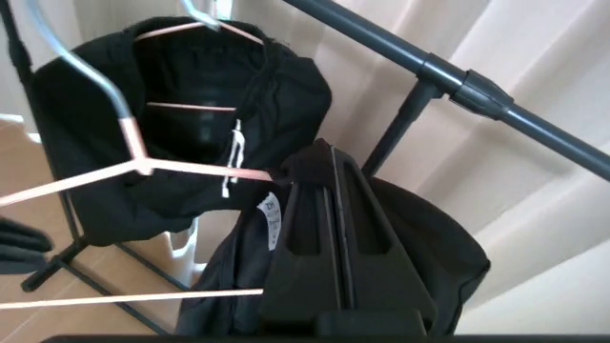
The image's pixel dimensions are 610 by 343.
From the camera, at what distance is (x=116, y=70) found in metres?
0.356

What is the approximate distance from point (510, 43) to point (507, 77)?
0.156ft

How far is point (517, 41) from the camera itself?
409 millimetres

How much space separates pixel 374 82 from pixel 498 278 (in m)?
0.512

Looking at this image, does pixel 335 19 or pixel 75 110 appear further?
pixel 75 110

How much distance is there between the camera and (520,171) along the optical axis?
50.6 cm

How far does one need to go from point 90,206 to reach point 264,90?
373 mm

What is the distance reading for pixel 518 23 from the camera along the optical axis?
398mm

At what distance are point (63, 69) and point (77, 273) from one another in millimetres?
1013

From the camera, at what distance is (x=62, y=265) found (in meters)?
1.079

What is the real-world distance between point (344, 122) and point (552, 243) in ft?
1.437

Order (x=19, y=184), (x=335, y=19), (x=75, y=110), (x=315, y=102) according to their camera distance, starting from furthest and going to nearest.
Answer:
(x=19, y=184) > (x=315, y=102) > (x=75, y=110) > (x=335, y=19)

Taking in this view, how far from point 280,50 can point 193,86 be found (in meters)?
0.140

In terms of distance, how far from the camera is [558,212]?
0.512 meters

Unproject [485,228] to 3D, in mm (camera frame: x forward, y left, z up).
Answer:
(607, -365, -111)

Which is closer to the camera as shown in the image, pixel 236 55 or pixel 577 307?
pixel 236 55

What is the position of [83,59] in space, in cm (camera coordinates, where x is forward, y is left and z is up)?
(34.8, 25.2, 13.0)

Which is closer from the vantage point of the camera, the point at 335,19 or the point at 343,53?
the point at 335,19

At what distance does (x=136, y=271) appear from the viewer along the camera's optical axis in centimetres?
116.4

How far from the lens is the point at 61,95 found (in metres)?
0.371

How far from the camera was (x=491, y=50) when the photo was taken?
1.406ft

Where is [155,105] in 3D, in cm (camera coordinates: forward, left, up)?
(43.3, 20.8, 9.6)

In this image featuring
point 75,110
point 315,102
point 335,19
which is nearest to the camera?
point 335,19
